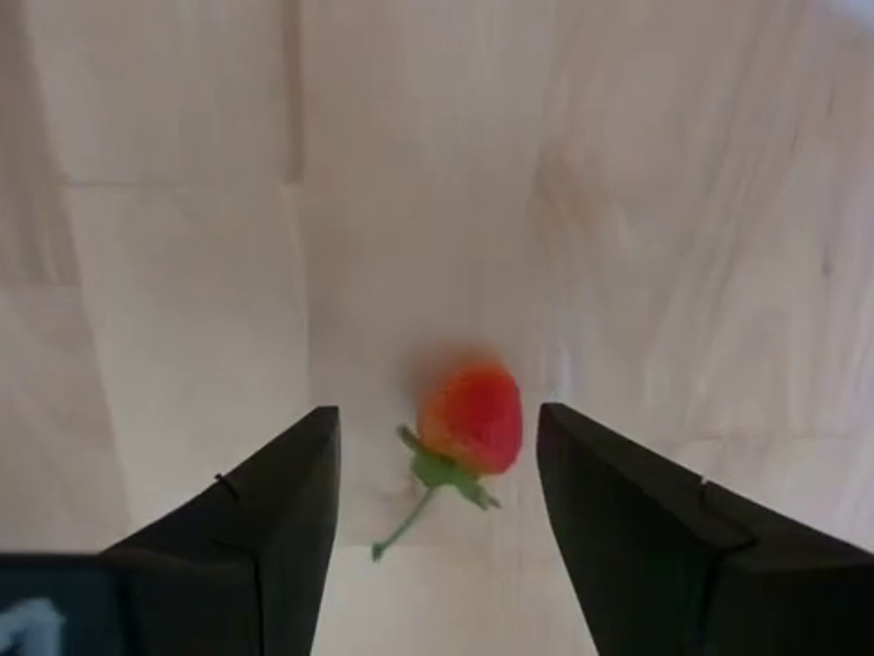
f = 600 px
[request] In the wrist-mounted camera's frame, is an up or a down shift needed to point at the red strawberry @ (465,446)?
[reply] down
[request] Teleop check — nudging the hand 3 centimetres forward, would it still be short of the red strawberry @ (465,446)? Write 1 for yes and 0 for no.
[reply] 0
